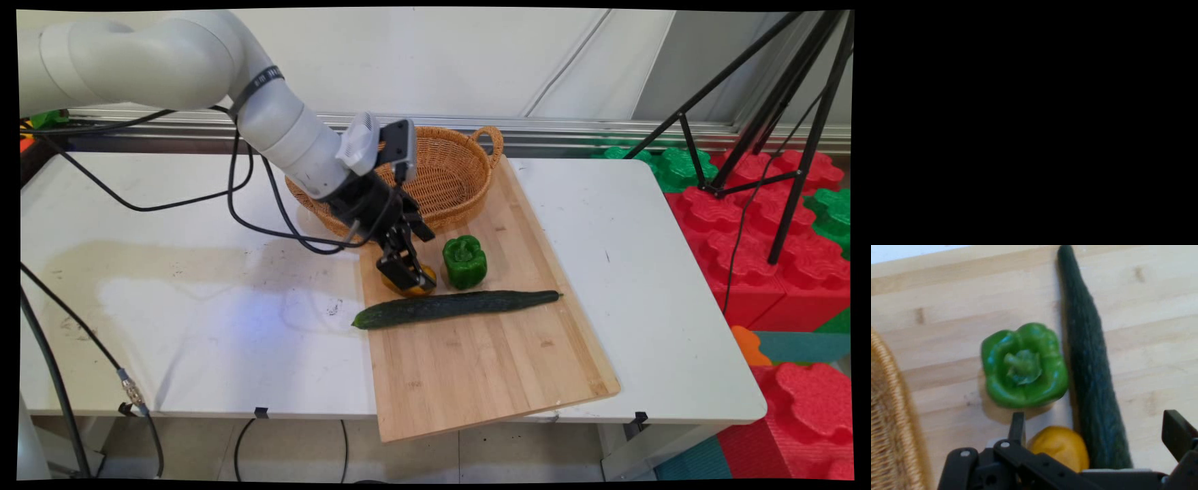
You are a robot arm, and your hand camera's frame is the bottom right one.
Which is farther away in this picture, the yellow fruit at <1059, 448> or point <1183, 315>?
point <1183, 315>
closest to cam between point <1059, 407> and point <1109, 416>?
point <1109, 416>
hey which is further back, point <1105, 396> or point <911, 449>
point <1105, 396>
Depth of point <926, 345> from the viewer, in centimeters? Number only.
33.8
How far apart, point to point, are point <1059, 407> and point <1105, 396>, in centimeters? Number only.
5.6
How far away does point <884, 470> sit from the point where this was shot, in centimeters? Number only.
28.9
